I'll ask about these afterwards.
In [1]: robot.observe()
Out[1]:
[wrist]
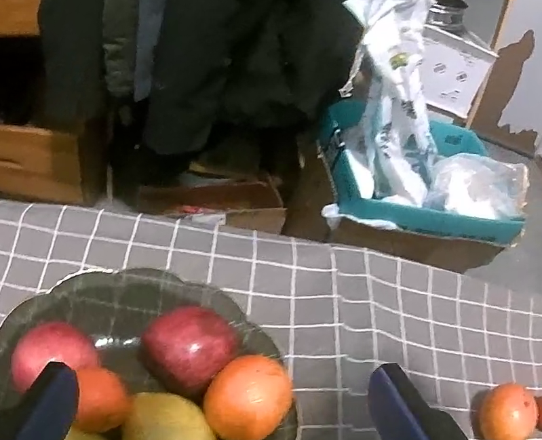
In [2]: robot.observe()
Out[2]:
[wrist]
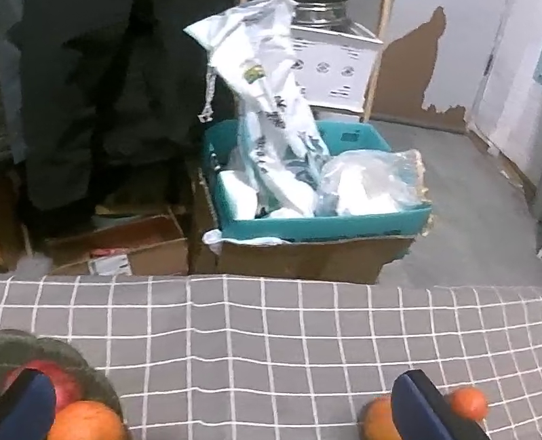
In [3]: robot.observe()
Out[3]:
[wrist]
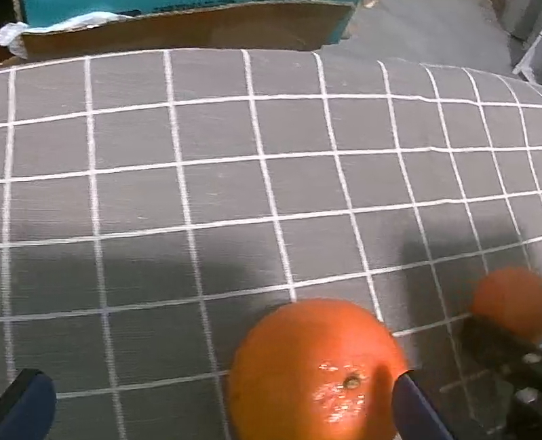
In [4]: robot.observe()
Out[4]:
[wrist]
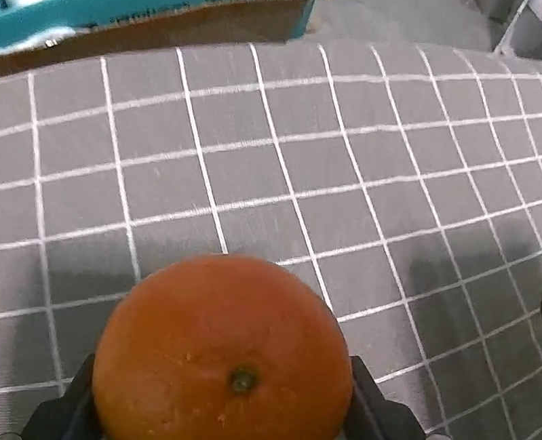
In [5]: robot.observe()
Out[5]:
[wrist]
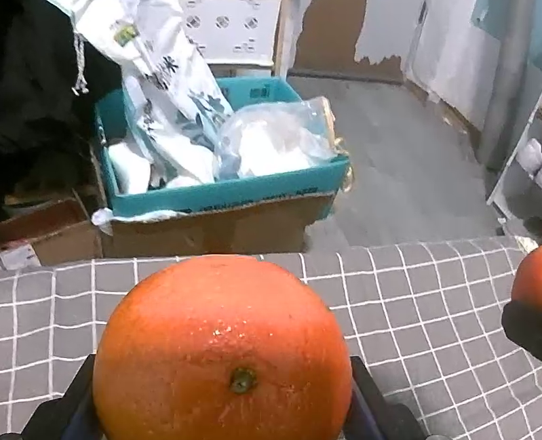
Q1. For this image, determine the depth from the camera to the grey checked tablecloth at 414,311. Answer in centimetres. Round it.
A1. Roughly 42 centimeters from the viewpoint.

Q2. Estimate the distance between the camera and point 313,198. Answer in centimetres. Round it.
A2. Approximately 63 centimeters.

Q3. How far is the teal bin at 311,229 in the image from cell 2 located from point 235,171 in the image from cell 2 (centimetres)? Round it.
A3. About 18 centimeters, straight-line.

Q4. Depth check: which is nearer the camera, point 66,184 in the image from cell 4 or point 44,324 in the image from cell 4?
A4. The nearer one is point 44,324 in the image from cell 4.

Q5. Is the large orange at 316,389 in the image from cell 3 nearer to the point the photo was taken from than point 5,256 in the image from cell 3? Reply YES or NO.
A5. YES

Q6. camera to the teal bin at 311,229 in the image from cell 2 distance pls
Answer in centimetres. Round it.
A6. The teal bin at 311,229 in the image from cell 2 sits about 61 centimeters away.

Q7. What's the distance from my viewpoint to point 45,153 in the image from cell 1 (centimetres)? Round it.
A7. 75 centimeters, roughly.

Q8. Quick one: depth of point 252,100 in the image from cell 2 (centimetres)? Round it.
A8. Somewhere near 57 centimeters.

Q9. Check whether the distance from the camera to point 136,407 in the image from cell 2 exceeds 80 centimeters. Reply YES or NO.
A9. NO

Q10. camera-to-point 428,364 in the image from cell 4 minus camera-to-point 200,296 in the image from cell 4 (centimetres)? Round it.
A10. Roughly 10 centimeters farther from the camera.

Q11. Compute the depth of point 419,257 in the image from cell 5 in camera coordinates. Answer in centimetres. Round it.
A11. Point 419,257 in the image from cell 5 sits about 45 centimeters away.

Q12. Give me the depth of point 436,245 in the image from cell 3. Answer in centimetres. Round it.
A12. Maybe 21 centimeters.

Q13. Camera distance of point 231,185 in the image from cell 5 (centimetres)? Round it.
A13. About 54 centimeters.

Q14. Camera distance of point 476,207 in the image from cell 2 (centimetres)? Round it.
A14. The camera is 142 centimeters from point 476,207 in the image from cell 2.

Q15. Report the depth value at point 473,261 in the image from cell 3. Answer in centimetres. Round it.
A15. Roughly 22 centimeters.

